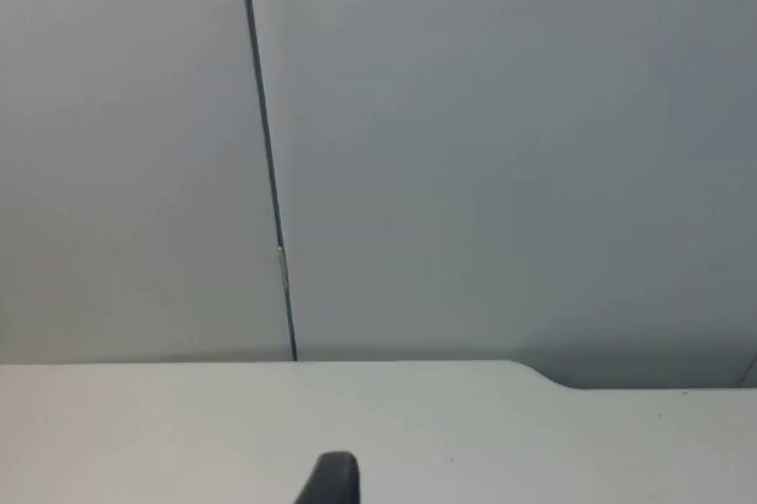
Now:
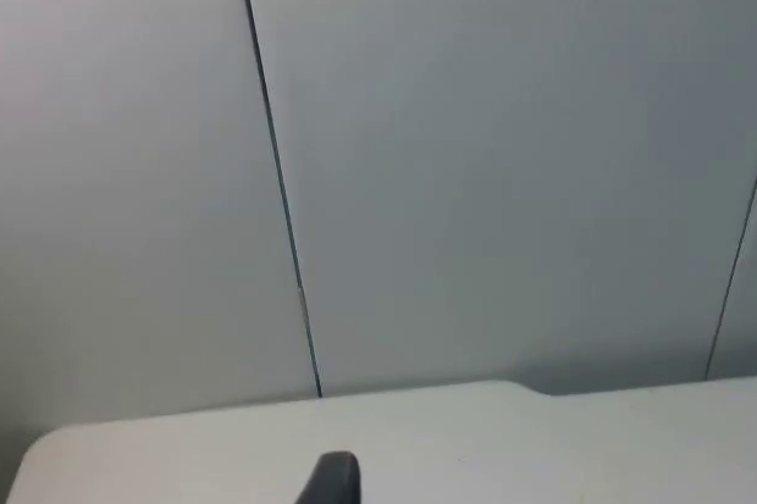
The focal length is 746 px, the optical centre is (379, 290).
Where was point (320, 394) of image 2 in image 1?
[295, 356]
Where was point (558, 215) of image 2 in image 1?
[617, 197]
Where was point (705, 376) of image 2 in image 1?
[740, 374]
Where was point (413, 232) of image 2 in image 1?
[430, 199]
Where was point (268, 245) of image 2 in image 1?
[243, 197]
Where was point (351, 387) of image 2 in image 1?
[332, 350]
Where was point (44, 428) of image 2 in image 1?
out of view
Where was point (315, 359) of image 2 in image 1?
[293, 320]
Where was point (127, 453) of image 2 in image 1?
[63, 406]
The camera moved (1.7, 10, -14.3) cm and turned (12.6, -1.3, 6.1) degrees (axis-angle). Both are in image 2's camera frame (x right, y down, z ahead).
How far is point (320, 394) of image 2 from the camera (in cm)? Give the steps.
Match in image 1: (295, 356)
Lens distortion: small
Without the rotation = (295, 356) rotated by (-12.6, 1.3, -6.1) degrees = (325, 535)
Disparity in y = 535 - 394 = 141 px
Pixels from centre = 535 - 290 = 245 px
Depth = (focal length * move down - pixels from centre * move ahead) / disparity = (746 * 10 - 245 * (-14.3)) / 141 = (7460 - (-3503.5)) / 141 = 10963.5 / 141 = 77.8 cm
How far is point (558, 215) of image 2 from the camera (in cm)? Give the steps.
Match in image 1: (617, 197)
Lens distortion: small
Without the rotation = (617, 197) rotated by (-12.6, 1.3, -6.1) degrees = (632, 336)
Disparity in y = 336 - 215 = 121 px
Pixels from centre = 336 - 290 = 46 px
Depth = (focal length * move down - pixels from centre * move ahead) / disparity = (746 * 10 - 46 * (-14.3)) / 121 = (7460 - (-657.8)) / 121 = 8117.8 / 121 = 67.1 cm
